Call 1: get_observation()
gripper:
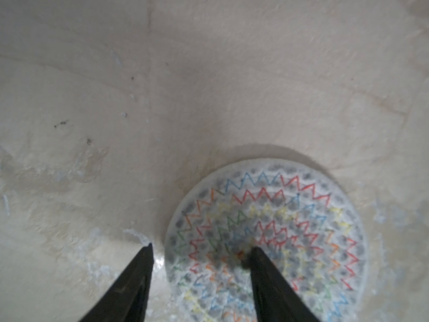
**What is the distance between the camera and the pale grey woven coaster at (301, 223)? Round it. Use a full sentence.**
The photo places the pale grey woven coaster at (301, 223) at a depth of 10 cm.

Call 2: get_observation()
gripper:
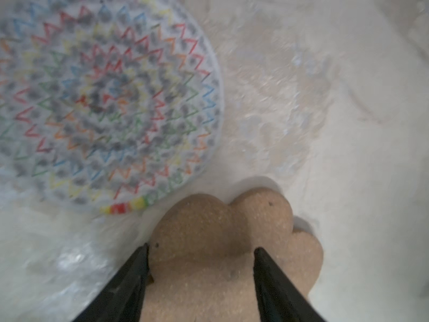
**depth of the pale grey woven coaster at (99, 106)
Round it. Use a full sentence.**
Judging by eye, the pale grey woven coaster at (99, 106) is 8 cm from the camera.

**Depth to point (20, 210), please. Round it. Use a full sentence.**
Seen from the camera, point (20, 210) lies at a depth of 8 cm.

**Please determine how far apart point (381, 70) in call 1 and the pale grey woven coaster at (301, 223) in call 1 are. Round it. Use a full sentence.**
Point (381, 70) in call 1 and the pale grey woven coaster at (301, 223) in call 1 are 8 cm apart.

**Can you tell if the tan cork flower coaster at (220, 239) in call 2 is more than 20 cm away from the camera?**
No

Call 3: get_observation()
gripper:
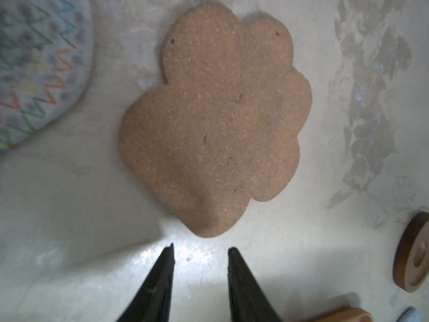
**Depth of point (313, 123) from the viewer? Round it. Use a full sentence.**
Looking through the camera, point (313, 123) is about 15 cm away.

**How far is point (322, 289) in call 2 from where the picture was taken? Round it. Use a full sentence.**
Point (322, 289) in call 2 has a depth from the camera of 13 cm.

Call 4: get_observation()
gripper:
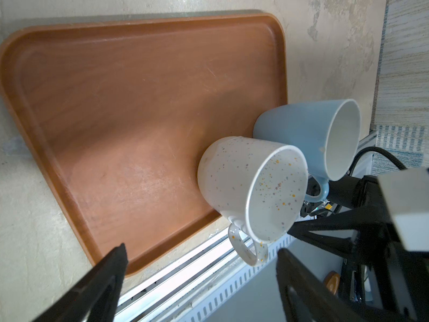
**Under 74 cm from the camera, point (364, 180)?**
Yes

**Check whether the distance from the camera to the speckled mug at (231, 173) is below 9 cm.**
No

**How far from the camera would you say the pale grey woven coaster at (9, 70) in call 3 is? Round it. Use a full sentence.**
The camera sees the pale grey woven coaster at (9, 70) in call 3 at a depth of 6 cm.

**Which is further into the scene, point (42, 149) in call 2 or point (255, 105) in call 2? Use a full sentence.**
Of point (42, 149) in call 2 and point (255, 105) in call 2, the one with the larger depth is point (255, 105) in call 2.

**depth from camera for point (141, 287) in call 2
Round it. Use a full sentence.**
Measured from the camera, point (141, 287) in call 2 is 8 cm away.

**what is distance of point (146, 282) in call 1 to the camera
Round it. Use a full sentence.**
The photo places point (146, 282) in call 1 at a depth of 8 cm.

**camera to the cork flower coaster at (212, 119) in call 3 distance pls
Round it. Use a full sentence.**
The distance between the lens and the cork flower coaster at (212, 119) in call 3 is 10 cm.

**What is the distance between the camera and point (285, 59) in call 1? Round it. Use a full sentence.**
Point (285, 59) in call 1 appears at a camera distance of 9 cm.

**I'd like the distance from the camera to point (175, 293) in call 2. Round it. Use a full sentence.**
From where the picture was taken, point (175, 293) in call 2 is about 10 cm away.

